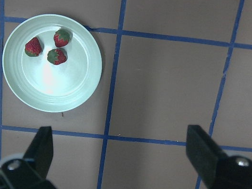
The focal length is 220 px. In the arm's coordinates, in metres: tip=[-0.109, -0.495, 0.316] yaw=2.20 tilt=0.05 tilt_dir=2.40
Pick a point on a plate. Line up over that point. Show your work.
Plate: at (70, 94)
Spot straight below the gripper: (104, 65)
Gap right in the image ≈ -0.074 m
Gap up in the image ≈ -0.061 m
Image right, in the arm's axes = (cos(yaw), sin(yaw)) = (cos(2.20), sin(2.20)) = (-0.589, 0.808)
Image up, in the arm's axes = (-sin(yaw), cos(yaw)) = (-0.808, -0.589)
Move = gap right · image right + gap up · image up = -0.074 · (-0.589, 0.808) + (-0.061) · (-0.808, -0.589) = (0.093, -0.024) m
Goal = tip + move = (-0.109, -0.495) + (0.093, -0.024) = (-0.016, -0.519) m
Length of the move = √(0.093² + (-0.024)²) = 0.096 m
Lined up before the move (within 0.02 m)? 0.096 ≥ 0.02, so no
